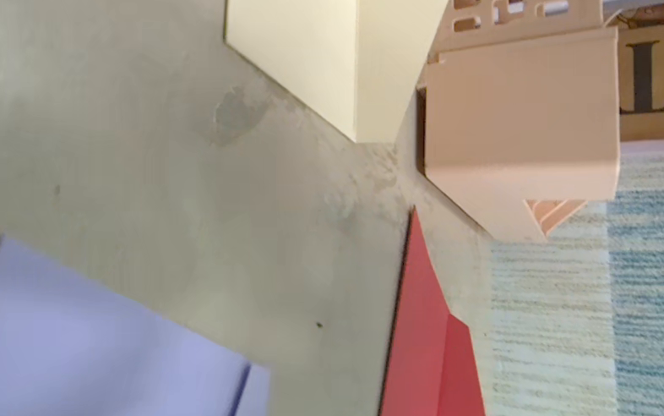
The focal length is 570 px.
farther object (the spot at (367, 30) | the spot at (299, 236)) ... the spot at (367, 30)
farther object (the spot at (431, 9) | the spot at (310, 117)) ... the spot at (431, 9)
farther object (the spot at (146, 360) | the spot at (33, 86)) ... the spot at (146, 360)
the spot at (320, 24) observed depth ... 206 mm
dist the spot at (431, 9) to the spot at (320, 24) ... 85 mm
